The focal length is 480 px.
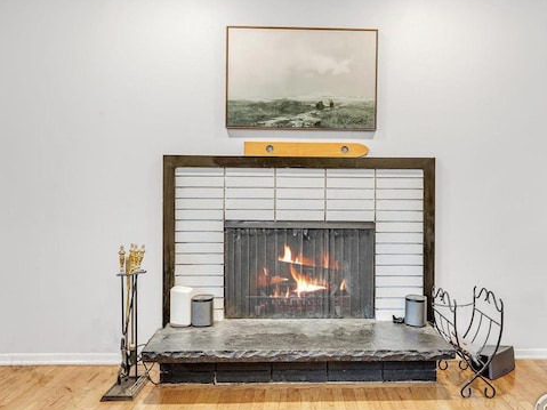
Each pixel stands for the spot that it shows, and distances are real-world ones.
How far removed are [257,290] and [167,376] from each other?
73cm

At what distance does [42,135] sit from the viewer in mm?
3093

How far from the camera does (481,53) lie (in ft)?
9.77

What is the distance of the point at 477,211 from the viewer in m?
2.99

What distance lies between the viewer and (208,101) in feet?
10.0

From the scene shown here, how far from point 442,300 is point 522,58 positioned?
1626 millimetres

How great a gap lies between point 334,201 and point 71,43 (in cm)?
190

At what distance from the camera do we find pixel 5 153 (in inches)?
122

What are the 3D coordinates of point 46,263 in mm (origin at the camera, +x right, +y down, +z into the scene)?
(-1403, 361, 3105)

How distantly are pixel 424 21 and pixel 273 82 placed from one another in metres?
1.04

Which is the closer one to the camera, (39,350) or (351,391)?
(351,391)

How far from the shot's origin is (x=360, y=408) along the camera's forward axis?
230 centimetres

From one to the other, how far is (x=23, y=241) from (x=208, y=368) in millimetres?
1434

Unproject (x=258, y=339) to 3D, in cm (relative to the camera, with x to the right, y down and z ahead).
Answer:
(-8, 74, 268)

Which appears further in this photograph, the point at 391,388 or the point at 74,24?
the point at 74,24

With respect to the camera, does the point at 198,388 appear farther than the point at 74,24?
No

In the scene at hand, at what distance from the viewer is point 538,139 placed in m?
2.96

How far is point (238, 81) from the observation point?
303cm

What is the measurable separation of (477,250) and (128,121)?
92.5 inches

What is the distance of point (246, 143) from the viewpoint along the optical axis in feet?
9.97

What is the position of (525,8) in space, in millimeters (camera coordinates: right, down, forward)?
(1606, -1251, 2966)
